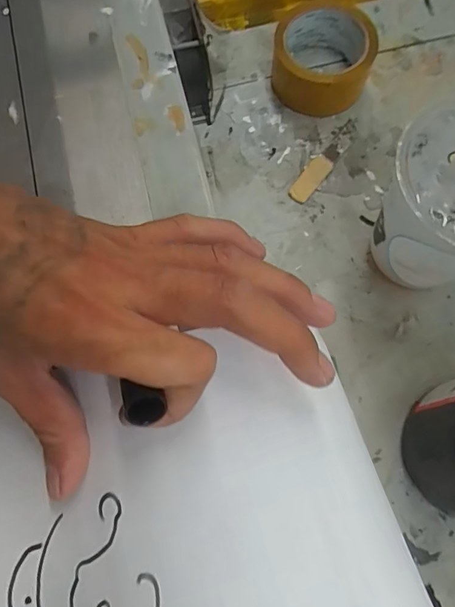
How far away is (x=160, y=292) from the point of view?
0.174 m

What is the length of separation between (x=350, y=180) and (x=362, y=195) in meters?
0.021

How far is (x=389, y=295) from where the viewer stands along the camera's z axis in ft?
1.381

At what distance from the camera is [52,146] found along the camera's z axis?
0.261 metres

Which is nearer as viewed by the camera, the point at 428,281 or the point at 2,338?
the point at 2,338

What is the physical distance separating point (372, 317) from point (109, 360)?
0.305 metres

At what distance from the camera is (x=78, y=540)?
0.205m

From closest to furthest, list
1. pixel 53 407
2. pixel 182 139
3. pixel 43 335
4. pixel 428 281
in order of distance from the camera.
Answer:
pixel 43 335
pixel 53 407
pixel 182 139
pixel 428 281

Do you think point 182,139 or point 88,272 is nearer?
point 88,272

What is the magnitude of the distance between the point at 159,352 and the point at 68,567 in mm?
114

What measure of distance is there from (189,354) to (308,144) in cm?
36.0

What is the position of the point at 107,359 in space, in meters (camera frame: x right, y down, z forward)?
(-0.044, 0.020, 0.167)

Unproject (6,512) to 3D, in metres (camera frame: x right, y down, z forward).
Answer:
(-0.103, 0.097, 0.213)

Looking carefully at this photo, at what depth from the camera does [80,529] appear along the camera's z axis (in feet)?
0.676

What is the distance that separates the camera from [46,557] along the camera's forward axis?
20.6 cm

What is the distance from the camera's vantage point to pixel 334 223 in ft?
1.460

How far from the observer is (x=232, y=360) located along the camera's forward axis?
0.210 metres

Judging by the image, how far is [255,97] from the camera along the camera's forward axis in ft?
1.605

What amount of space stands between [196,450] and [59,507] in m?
0.068

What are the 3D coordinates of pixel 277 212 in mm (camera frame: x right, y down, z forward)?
(49, -89, 449)

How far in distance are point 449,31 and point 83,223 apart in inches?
20.59

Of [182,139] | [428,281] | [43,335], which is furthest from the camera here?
[428,281]

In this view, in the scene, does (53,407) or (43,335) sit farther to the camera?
(53,407)
